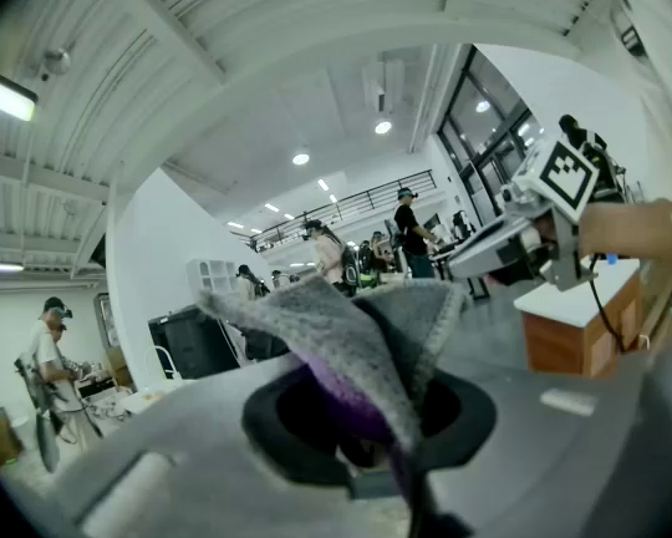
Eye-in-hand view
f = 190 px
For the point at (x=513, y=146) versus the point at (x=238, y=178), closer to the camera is the point at (x=513, y=146).
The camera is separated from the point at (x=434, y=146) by 495 cm.
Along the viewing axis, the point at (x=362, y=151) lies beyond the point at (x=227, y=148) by 110 cm.
